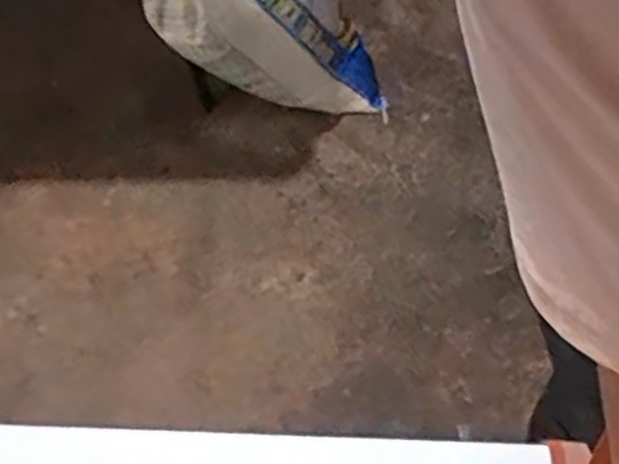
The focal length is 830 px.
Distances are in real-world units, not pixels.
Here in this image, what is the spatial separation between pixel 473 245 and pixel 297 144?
391 millimetres

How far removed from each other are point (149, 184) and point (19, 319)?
326mm

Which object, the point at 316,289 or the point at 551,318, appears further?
the point at 316,289

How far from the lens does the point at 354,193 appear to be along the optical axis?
1488 millimetres

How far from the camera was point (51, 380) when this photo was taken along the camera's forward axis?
1.370m

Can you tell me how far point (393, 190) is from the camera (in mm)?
1487

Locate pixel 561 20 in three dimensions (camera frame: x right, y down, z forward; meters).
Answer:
(0.062, -0.052, 0.199)

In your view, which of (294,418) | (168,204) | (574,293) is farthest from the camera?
(168,204)

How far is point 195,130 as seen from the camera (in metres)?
1.628

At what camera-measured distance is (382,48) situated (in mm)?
1650

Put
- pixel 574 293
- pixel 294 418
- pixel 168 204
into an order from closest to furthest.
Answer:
pixel 574 293 → pixel 294 418 → pixel 168 204

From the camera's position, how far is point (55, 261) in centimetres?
144.2

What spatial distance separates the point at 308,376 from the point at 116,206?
1.543 feet

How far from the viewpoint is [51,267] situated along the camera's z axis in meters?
1.442

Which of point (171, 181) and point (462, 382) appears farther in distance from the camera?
point (171, 181)

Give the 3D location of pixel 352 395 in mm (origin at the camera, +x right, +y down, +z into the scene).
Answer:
(68, 258, 1325)

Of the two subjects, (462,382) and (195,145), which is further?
(195,145)

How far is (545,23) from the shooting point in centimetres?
20.2

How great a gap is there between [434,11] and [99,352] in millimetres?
932

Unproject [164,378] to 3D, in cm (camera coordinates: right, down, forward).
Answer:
(-22.8, 23.0, 133.8)

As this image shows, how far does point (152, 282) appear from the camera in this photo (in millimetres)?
1418

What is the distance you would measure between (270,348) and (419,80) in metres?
0.610

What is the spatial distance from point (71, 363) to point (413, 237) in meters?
0.606
